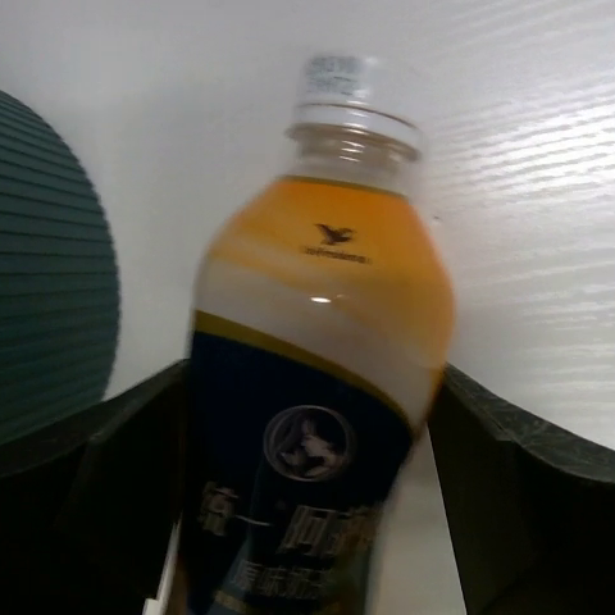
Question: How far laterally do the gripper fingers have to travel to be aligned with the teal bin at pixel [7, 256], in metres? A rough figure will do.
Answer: 0.08 m to the left or so.

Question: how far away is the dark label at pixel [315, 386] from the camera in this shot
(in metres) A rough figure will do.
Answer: I'd estimate 0.10 m.

